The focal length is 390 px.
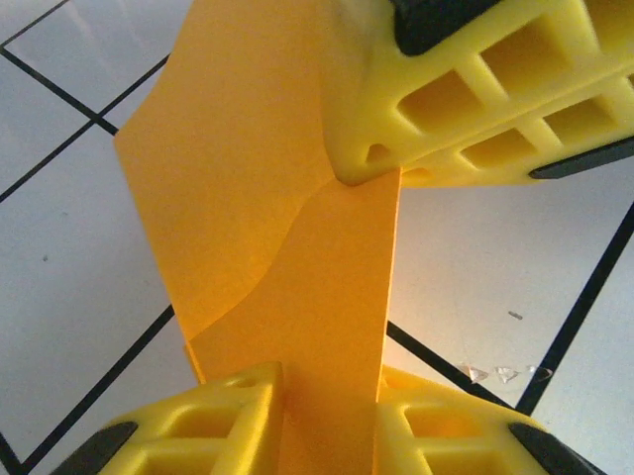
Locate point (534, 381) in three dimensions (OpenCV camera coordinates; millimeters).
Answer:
(59, 38, 105)

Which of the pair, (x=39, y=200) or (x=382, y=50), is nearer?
(x=382, y=50)

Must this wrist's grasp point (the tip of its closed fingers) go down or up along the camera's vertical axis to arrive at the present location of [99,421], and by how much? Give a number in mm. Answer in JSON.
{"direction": "down", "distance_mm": 21}

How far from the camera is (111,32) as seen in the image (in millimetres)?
209

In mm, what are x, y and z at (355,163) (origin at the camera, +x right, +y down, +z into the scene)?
(7, -14, 72)

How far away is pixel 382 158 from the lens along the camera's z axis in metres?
0.07

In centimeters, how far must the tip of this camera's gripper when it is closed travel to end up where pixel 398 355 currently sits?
3.0

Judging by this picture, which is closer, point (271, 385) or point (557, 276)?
point (271, 385)

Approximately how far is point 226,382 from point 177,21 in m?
0.20

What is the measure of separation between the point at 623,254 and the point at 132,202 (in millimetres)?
169

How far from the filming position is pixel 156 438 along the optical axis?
60mm

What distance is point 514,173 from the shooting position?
0.07 metres

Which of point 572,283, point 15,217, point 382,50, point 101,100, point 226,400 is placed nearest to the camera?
point 382,50

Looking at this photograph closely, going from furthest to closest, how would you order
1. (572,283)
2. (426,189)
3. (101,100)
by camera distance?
(101,100) > (426,189) > (572,283)

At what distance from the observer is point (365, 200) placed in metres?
0.08

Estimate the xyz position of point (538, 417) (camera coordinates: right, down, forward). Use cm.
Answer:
(5.8, 4.6, 10.1)

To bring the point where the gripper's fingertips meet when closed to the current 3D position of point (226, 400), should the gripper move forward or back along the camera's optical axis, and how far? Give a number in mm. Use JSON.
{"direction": "back", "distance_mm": 22}

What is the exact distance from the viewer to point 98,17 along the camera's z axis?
217mm

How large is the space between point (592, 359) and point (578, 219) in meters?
0.04

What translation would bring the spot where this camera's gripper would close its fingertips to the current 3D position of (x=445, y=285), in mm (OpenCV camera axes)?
(38, -20, 26)

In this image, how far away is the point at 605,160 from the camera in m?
0.07

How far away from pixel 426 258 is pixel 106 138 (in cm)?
14.6

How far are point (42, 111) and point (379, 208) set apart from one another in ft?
0.63

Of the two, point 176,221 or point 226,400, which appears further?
point 176,221

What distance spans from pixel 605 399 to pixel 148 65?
22.1 cm

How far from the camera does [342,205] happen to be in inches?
3.23

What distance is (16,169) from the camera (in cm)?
17.2
